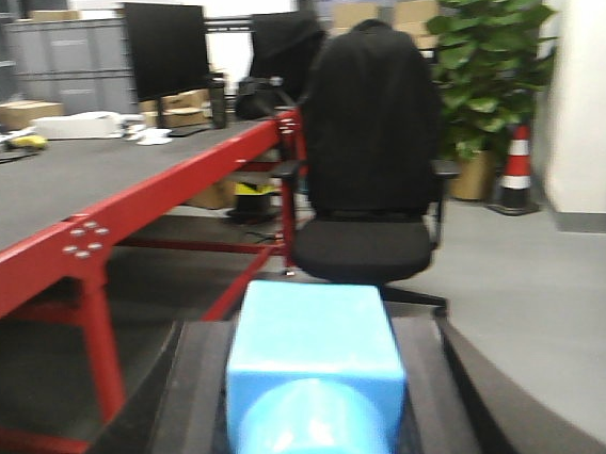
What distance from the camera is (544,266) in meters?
2.345

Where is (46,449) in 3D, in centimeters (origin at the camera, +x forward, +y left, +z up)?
(136.2, 63.9, -55.5)

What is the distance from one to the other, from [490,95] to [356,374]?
3079 mm

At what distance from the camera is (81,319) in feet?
3.748

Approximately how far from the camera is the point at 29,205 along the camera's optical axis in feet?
3.949

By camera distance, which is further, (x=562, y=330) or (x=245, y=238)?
(x=245, y=238)

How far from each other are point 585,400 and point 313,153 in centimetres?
117.7

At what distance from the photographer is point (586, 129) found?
2.494 metres

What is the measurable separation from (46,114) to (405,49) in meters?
1.450

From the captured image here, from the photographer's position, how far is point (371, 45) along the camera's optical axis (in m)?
1.905

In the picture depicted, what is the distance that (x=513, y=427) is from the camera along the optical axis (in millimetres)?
75

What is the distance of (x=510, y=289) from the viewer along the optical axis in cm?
218.6

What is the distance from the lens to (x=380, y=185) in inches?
76.88

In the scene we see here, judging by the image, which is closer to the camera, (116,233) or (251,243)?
(116,233)

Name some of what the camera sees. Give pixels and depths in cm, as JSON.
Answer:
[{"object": "red-and-white traffic cone", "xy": [516, 168], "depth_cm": 290.2}, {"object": "leafy potted plant", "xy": [489, 62], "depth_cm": 284.9}]

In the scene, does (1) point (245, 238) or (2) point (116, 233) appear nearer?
(2) point (116, 233)

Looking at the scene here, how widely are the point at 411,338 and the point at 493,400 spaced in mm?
22

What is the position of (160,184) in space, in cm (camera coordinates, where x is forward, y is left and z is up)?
(138.4, 36.7, 10.9)
